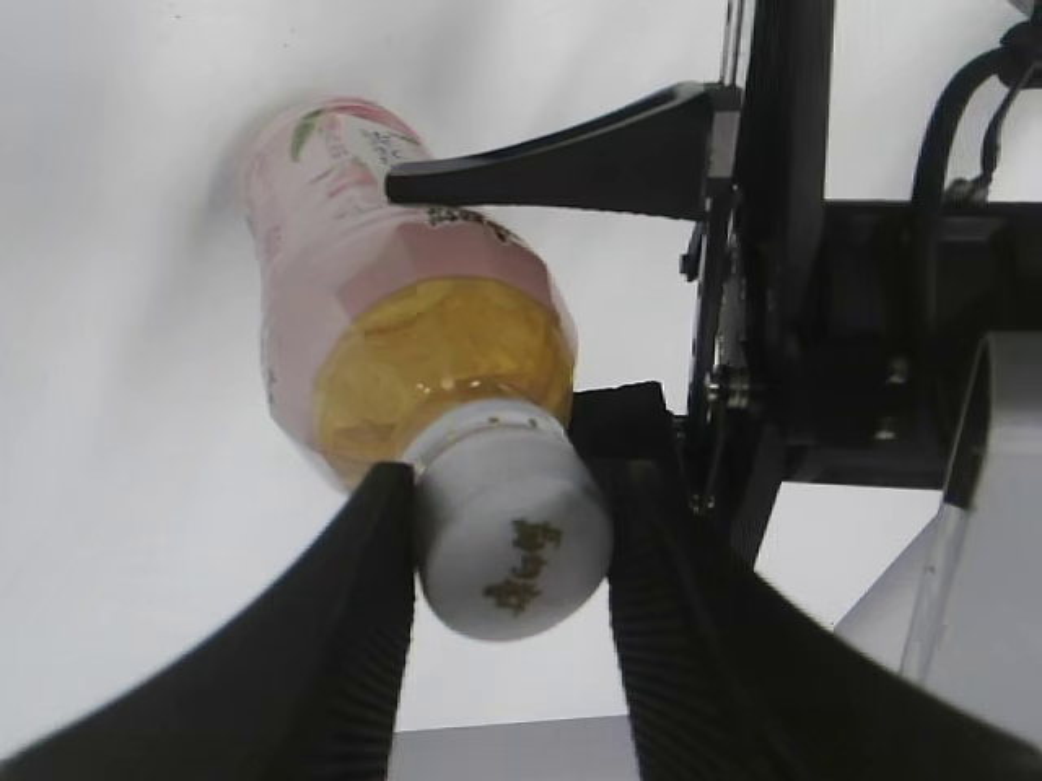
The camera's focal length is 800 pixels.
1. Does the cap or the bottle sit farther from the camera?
The bottle, by depth.
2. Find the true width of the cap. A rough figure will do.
0.03 metres or so.
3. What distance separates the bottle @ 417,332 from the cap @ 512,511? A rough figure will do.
My estimate is 0.06 metres.
